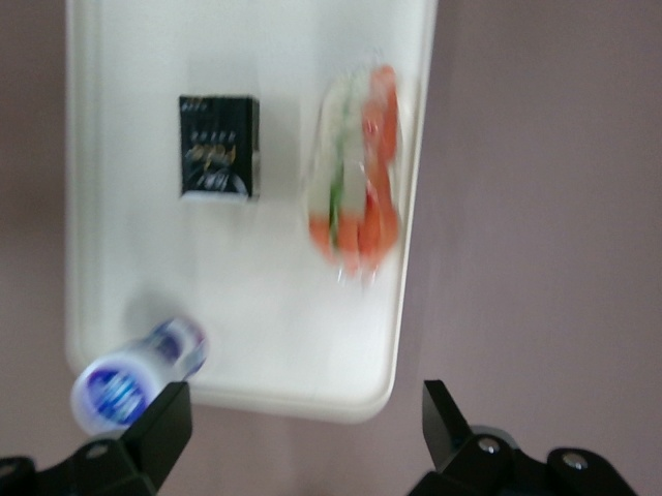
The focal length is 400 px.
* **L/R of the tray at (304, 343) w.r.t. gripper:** left
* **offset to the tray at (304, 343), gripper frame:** left by 1.6 cm, down by 4.4 cm and forward by 16.2 cm
